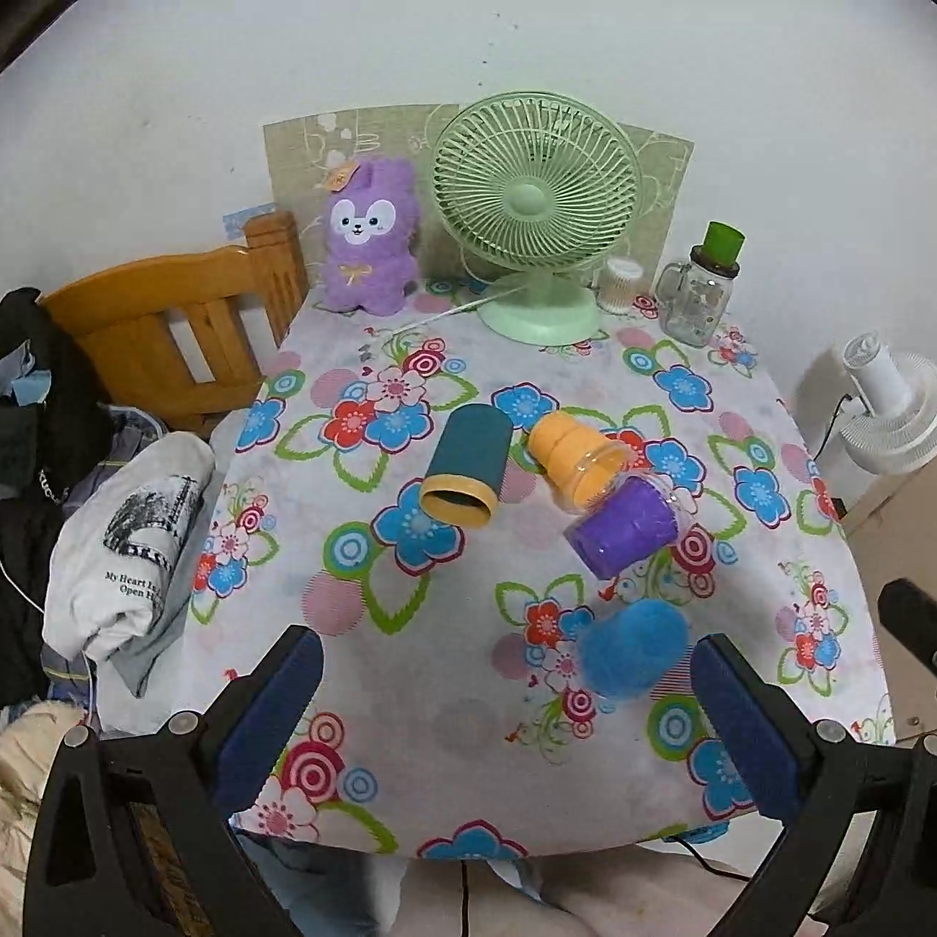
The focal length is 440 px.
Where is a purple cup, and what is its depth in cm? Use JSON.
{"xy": [629, 525], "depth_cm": 34.3}
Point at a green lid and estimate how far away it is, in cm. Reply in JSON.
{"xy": [721, 242], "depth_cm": 45.2}
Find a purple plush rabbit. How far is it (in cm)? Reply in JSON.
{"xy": [373, 216], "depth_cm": 46.4}
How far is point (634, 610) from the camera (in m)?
0.281
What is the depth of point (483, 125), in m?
0.299
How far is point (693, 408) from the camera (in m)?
0.510
